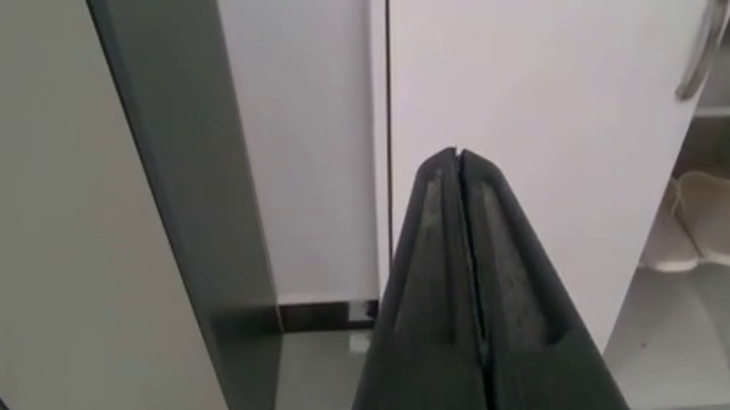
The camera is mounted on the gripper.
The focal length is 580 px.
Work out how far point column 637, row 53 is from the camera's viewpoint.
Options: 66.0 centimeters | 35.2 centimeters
35.2 centimeters
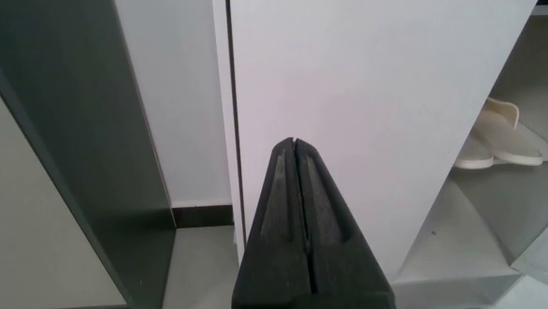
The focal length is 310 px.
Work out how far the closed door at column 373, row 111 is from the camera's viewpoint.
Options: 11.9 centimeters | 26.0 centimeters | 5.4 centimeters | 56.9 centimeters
26.0 centimeters
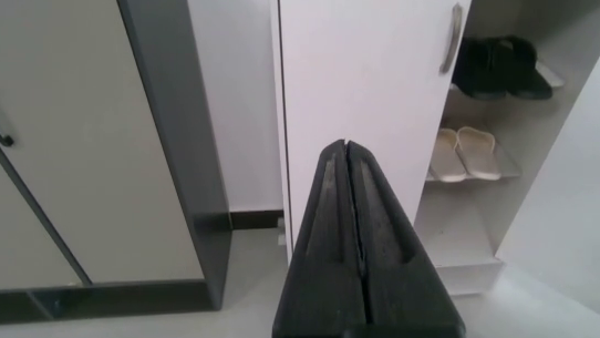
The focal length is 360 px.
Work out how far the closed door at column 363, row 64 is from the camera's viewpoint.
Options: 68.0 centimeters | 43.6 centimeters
43.6 centimeters
